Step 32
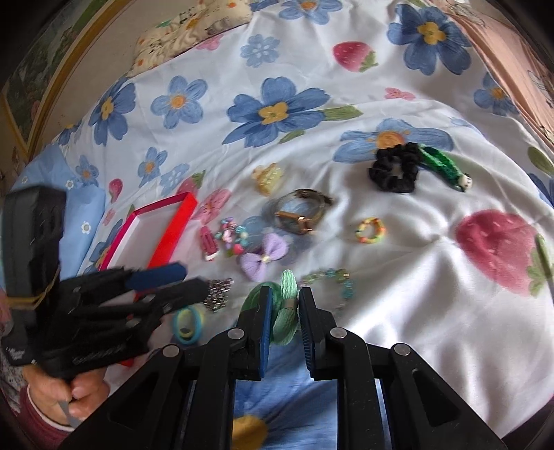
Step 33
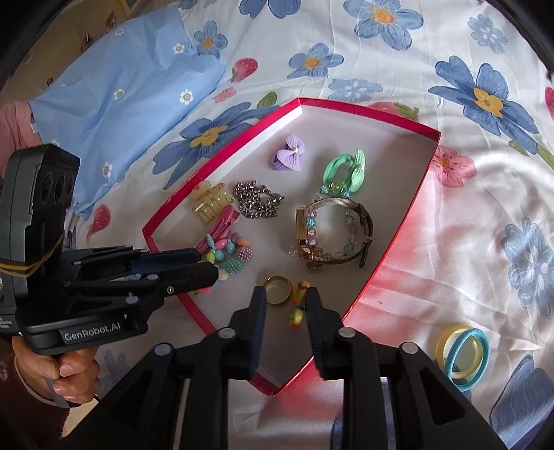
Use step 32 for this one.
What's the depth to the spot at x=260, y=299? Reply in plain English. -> The camera is separated from the spot at x=260, y=299 by 10.3cm.
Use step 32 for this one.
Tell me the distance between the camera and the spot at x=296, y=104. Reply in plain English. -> The camera is separated from the spot at x=296, y=104 by 44.2cm.
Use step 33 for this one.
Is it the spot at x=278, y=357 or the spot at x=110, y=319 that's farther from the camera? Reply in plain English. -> Of the spot at x=278, y=357 and the spot at x=110, y=319, the more remote from the camera is the spot at x=278, y=357.
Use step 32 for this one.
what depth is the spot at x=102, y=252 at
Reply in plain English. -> The distance from the camera to the spot at x=102, y=252 comes out to 46.9cm.
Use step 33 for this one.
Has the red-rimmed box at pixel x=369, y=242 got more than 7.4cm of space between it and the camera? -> Yep
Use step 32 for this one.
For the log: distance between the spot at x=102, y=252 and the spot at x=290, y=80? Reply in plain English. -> The 3D distance between the spot at x=102, y=252 and the spot at x=290, y=80 comes to 72.4cm.
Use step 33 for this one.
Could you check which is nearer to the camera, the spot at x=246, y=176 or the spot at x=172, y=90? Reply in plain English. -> Out of the spot at x=246, y=176 and the spot at x=172, y=90, closest to the camera is the spot at x=246, y=176.
